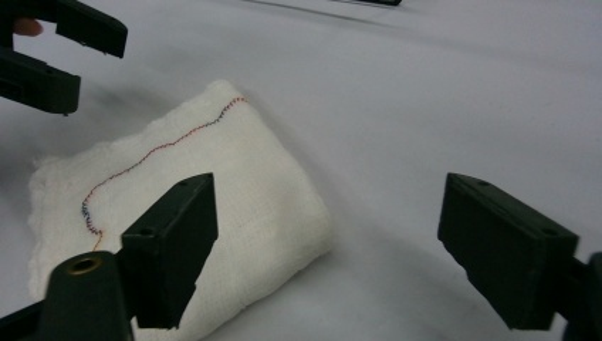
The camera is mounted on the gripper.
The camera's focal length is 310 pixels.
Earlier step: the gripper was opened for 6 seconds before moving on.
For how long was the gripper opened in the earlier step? 6 seconds
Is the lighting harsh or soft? Soft
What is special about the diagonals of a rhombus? They cross at right angles and cut each other in half.
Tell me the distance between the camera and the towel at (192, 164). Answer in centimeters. Approx. 16.6cm
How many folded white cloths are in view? One
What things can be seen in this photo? Folded cloth, black gripper parts, pale surface, fingertip
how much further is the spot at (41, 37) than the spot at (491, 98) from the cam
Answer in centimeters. Approx. 20.9cm
